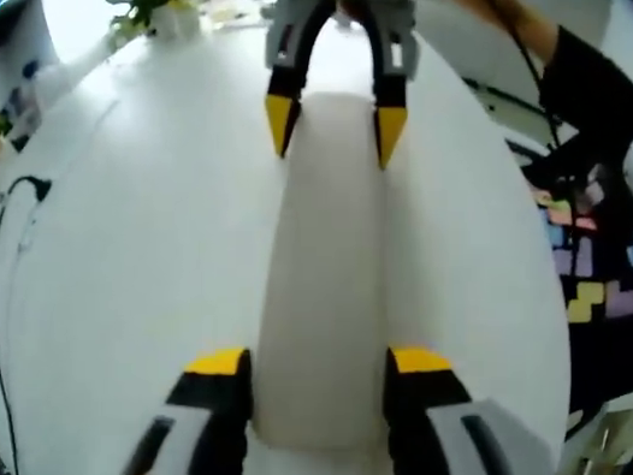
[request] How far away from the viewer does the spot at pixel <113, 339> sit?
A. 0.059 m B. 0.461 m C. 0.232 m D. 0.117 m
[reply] D. 0.117 m
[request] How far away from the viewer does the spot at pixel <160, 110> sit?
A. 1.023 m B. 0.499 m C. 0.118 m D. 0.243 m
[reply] D. 0.243 m
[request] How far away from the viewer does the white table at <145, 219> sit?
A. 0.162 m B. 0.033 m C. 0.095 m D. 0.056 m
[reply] A. 0.162 m
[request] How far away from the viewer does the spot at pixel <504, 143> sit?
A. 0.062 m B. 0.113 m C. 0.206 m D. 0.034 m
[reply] C. 0.206 m
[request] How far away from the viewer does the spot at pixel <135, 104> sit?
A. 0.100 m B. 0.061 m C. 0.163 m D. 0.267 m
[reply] D. 0.267 m
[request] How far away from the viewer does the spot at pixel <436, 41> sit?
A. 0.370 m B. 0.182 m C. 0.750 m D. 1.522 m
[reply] D. 1.522 m
